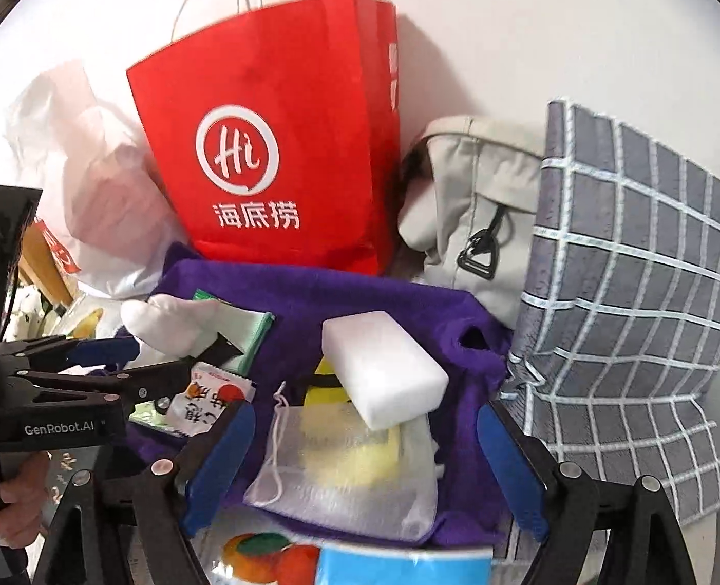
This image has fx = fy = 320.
Prompt: The red paper bag seen at x=278, y=138 — depth?
Response: 21.8 cm

Prompt: Tell me how far it is between the red paper bag seen at x=278, y=138 and the white rectangular sponge block seen at x=383, y=366.
Response: 18.3 cm

Prompt: Can you tell how far the white rectangular sponge block seen at x=383, y=366 is from the camera?
Response: 18.2 cm

Prompt: How far from the camera would you say the spot at x=246, y=93 is?
Response: 19.5 cm

Prompt: What depth does the camera see the spot at x=271, y=459 at?
Response: 17.0 cm

